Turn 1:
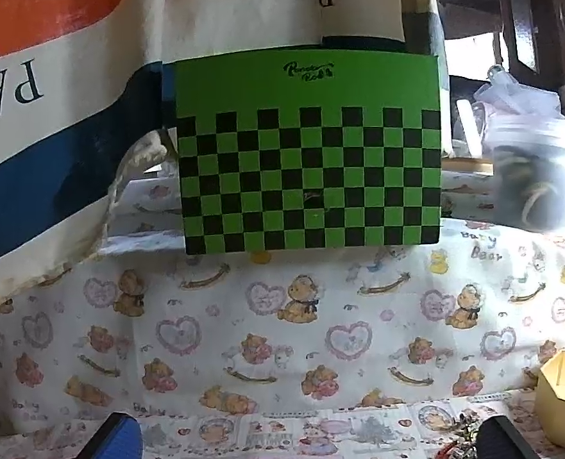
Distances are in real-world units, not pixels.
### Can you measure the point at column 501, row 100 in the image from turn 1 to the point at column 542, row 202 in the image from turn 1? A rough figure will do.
The distance separating the point at column 501, row 100 in the image from turn 1 and the point at column 542, row 202 in the image from turn 1 is roughly 0.24 m.

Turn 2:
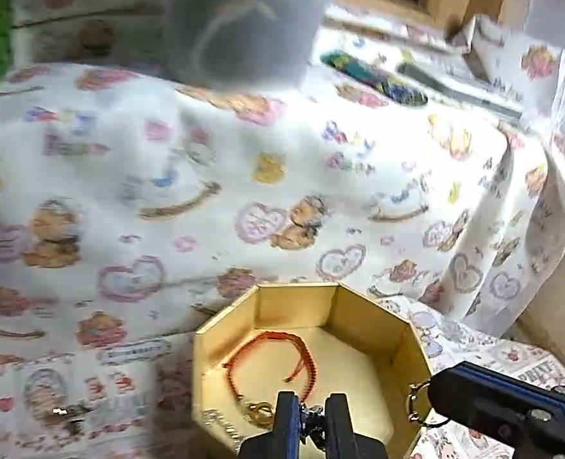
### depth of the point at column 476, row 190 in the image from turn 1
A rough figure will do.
The photo places the point at column 476, row 190 in the image from turn 1 at a depth of 0.38 m.

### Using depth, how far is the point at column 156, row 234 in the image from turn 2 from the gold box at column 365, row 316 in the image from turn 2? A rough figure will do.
Going straight from the point at column 156, row 234 in the image from turn 2 to the gold box at column 365, row 316 in the image from turn 2 covers 0.13 m.

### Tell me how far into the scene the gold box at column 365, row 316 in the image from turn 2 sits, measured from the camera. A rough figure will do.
Relative to the camera, the gold box at column 365, row 316 in the image from turn 2 sits at a depth of 0.23 m.

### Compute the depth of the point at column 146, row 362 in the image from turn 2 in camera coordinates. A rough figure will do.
The range from the camera to the point at column 146, row 362 in the image from turn 2 is 0.21 m.

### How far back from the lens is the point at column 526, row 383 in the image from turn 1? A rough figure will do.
Along the camera's viewing axis, the point at column 526, row 383 in the image from turn 1 is 0.30 m out.

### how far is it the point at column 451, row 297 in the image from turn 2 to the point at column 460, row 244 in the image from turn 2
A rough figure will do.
The point at column 451, row 297 in the image from turn 2 and the point at column 460, row 244 in the image from turn 2 are 0.05 m apart.

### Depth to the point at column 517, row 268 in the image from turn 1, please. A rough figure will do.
The point at column 517, row 268 in the image from turn 1 appears at a camera distance of 0.28 m.

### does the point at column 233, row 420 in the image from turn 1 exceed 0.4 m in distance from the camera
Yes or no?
No.

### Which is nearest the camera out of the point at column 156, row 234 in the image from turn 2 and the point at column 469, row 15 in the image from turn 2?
Between the point at column 156, row 234 in the image from turn 2 and the point at column 469, row 15 in the image from turn 2, the lens is nearest to the point at column 156, row 234 in the image from turn 2.

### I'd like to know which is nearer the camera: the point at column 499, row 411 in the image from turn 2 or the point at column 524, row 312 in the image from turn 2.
For the point at column 499, row 411 in the image from turn 2 versus the point at column 524, row 312 in the image from turn 2, closer to the camera is the point at column 499, row 411 in the image from turn 2.

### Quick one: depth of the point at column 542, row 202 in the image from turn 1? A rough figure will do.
Along the camera's viewing axis, the point at column 542, row 202 in the image from turn 1 is 0.29 m out.

